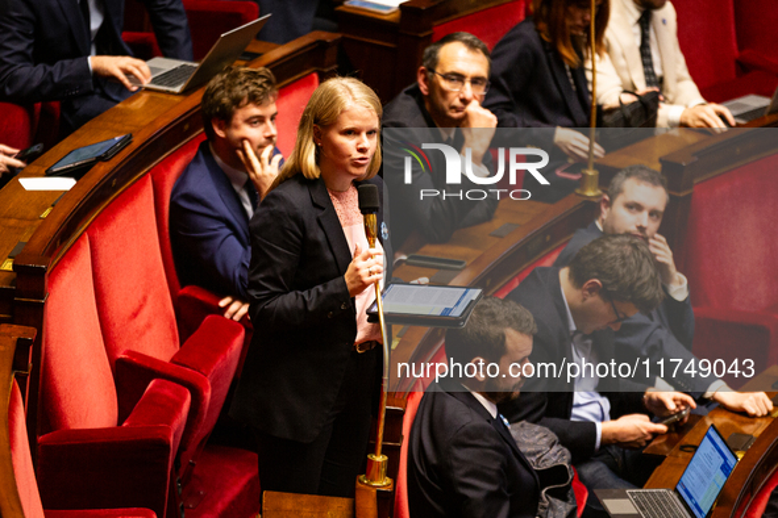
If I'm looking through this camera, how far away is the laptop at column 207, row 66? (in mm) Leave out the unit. 3861
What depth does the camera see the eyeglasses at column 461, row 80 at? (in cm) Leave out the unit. 372.8
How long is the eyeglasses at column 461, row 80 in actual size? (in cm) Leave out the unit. 16.1
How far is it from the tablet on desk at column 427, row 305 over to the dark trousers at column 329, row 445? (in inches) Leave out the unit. 21.3
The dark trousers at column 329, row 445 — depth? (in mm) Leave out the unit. 3051
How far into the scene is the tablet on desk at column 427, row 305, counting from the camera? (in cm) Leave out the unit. 267.3
